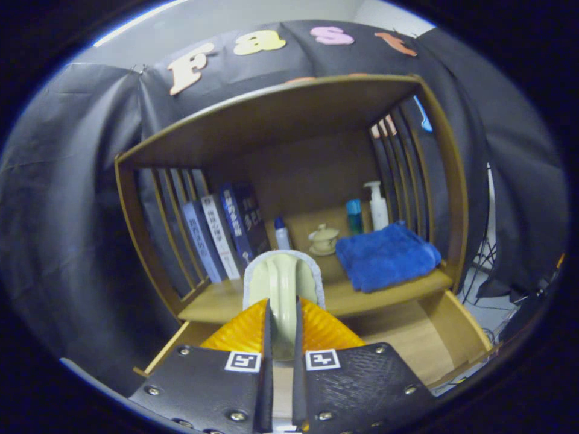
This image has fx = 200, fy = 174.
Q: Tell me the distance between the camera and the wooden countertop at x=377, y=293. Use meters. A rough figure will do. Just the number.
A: 0.29
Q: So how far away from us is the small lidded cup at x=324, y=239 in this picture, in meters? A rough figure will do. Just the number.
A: 0.49
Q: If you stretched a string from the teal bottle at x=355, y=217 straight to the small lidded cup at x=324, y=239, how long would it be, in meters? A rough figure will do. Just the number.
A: 0.11
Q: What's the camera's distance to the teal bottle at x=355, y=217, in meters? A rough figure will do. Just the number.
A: 0.50
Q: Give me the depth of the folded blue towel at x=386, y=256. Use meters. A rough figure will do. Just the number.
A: 0.32
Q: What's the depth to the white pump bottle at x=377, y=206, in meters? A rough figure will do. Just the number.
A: 0.49
